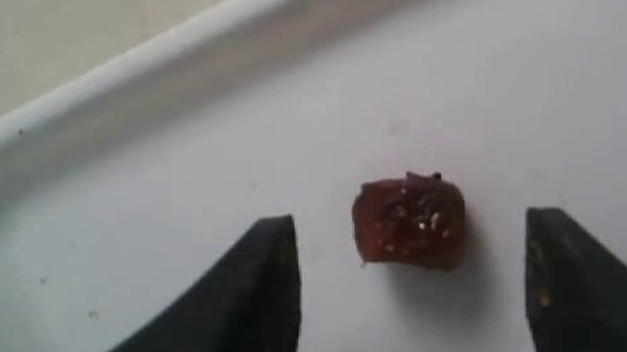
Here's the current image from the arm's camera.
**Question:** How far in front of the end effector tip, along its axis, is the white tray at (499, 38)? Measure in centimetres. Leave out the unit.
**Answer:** 3.8

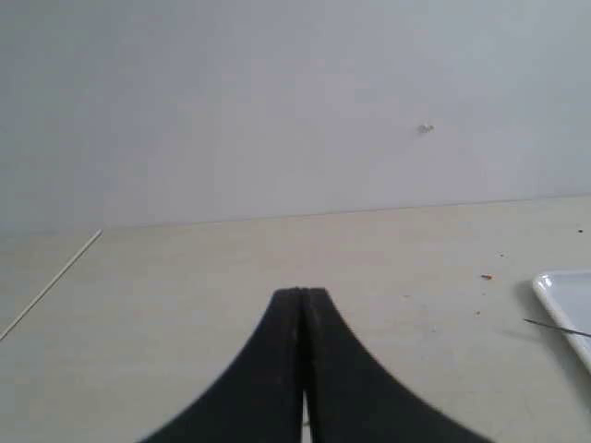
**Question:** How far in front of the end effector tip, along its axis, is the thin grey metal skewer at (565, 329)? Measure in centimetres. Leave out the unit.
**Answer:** 24.6

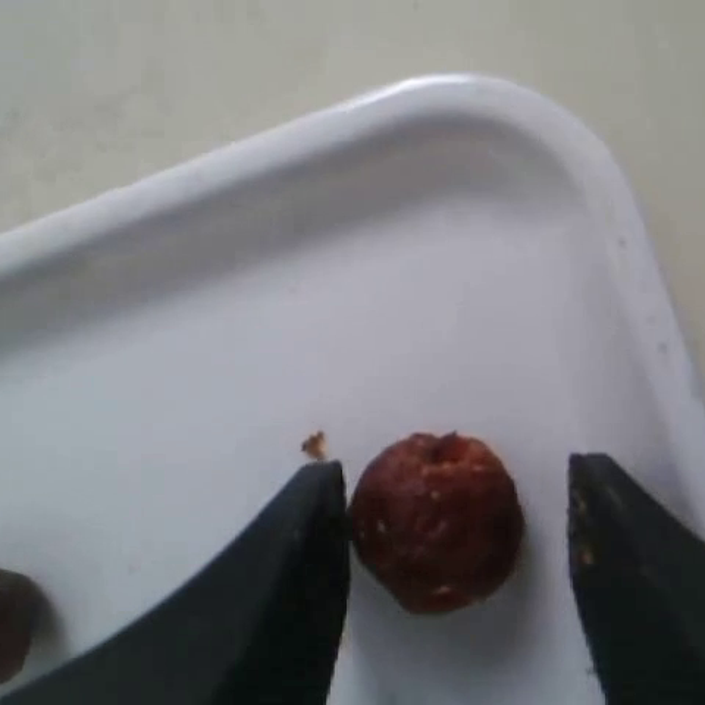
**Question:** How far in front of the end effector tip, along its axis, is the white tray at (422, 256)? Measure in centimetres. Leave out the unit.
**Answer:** 2.2

